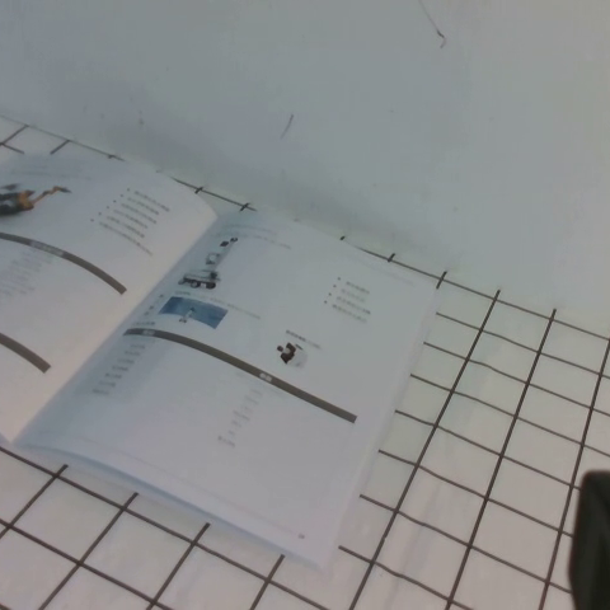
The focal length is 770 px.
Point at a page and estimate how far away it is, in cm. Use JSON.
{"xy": [243, 397], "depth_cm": 52.6}
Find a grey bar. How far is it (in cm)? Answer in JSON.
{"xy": [181, 339], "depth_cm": 55.4}
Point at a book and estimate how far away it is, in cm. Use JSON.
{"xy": [211, 361], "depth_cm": 54.3}
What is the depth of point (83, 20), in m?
0.672
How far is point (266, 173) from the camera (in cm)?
70.1
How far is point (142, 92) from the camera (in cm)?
69.7
